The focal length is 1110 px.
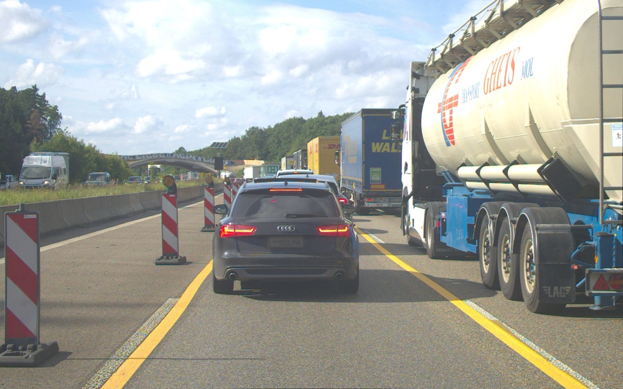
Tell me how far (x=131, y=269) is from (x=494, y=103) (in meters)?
6.67

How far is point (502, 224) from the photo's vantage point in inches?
561

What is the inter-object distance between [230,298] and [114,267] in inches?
200

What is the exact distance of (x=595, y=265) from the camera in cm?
1159

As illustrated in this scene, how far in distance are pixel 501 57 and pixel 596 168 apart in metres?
3.78

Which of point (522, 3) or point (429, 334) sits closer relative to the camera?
point (429, 334)

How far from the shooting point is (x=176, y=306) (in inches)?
510

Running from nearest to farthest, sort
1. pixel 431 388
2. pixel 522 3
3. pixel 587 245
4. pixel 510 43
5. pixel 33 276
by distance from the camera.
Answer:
pixel 431 388 < pixel 33 276 < pixel 587 245 < pixel 522 3 < pixel 510 43

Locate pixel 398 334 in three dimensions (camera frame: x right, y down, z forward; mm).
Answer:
(860, 1381, 10736)

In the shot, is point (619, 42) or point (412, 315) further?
point (412, 315)

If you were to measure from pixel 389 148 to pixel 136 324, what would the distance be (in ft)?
99.5

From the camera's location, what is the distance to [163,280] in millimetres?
16020

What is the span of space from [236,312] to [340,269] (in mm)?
1538

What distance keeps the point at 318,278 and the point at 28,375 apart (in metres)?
5.11

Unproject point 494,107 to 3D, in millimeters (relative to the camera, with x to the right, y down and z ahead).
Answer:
(2412, -1069, 14438)

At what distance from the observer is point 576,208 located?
42.1 ft

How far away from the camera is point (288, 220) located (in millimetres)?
13309

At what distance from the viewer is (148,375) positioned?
8.48 metres

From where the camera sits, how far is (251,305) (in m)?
13.0

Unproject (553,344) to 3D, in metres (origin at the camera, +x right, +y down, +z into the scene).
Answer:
(2.24, 1.40, 10.18)

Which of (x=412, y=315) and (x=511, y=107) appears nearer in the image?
(x=412, y=315)

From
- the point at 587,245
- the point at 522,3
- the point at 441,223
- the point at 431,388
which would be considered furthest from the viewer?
the point at 441,223

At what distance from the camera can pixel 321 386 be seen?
8040mm
